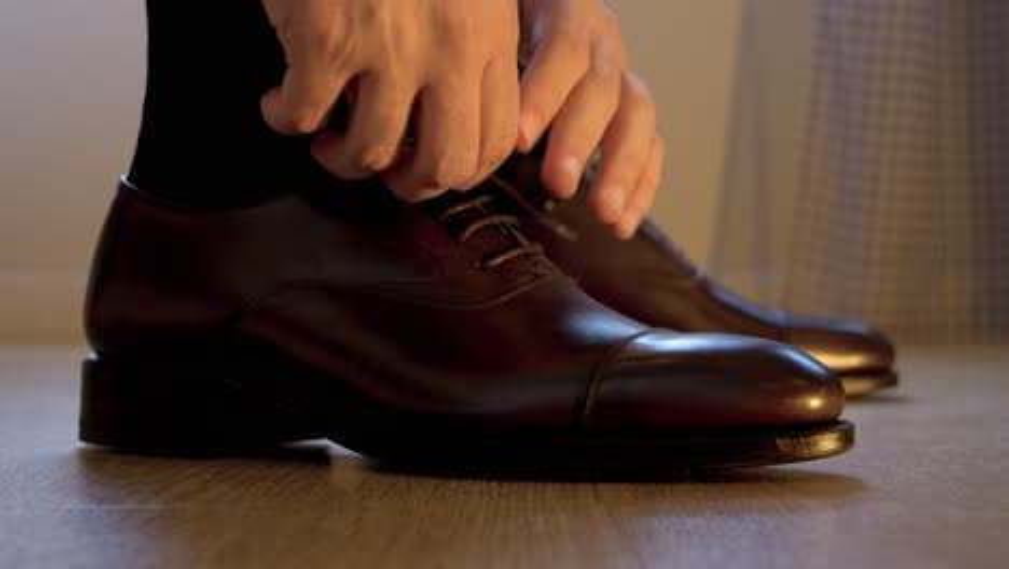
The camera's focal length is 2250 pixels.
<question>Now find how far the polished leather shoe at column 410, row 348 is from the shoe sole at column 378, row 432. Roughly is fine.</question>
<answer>3 centimetres.</answer>
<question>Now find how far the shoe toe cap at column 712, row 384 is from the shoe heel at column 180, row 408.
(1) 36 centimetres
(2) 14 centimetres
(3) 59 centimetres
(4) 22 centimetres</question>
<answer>(4)</answer>
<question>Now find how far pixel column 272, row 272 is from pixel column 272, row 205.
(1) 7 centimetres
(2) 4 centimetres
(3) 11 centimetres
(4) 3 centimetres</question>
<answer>(4)</answer>
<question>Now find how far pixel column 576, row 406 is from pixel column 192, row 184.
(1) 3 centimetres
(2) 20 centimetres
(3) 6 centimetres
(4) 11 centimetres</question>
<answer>(2)</answer>
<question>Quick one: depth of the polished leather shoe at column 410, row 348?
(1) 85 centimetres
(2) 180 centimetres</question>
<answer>(1)</answer>
